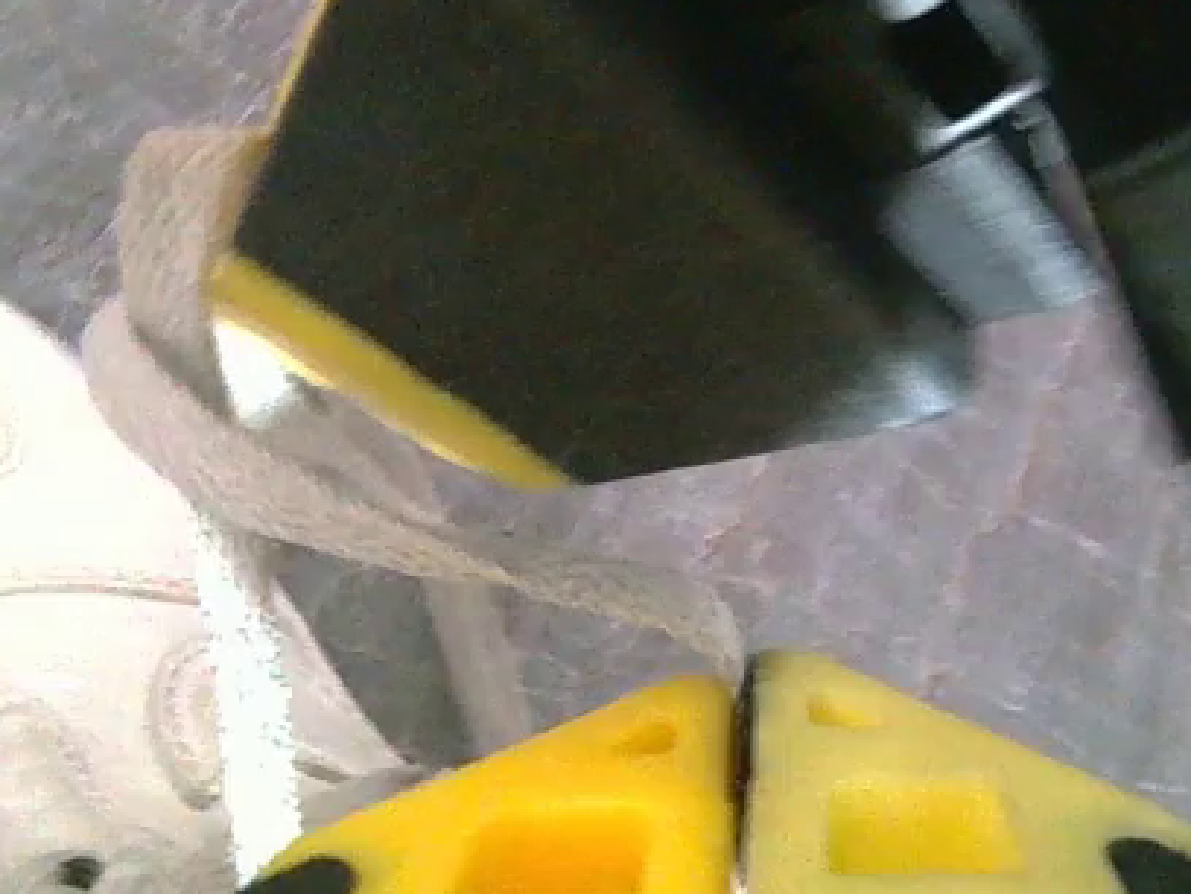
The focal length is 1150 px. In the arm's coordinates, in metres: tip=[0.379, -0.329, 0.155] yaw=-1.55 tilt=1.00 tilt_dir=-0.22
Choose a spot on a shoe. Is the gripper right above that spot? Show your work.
Shoe: pixel (21, 755)
Going straight down, the gripper lands at: (505, 834)
Error right in the image ~ -0.065 m
Error up in the image ~ 0.001 m
Image right, in the arm's axes = (cos(yaw), sin(yaw)) = (cos(-1.55), sin(-1.55)) = (0.021, -1.000)
Image up, in the arm's axes = (-sin(yaw), cos(yaw)) = (1.000, 0.021)
Move = error right * image right + error up * image up = -0.065 * (0.021, -1.000) + 0.001 * (1.000, 0.021) = (0.000, 0.065) m
Goal = tip + move = (0.379, -0.329) + (0.000, 0.065) = (0.379, -0.264) m
Length of the move = sqrt(0.000**2 + 0.065**2) = 0.065 m
Lined up (within 0.02 m)? 0.065 >= 0.02, so no
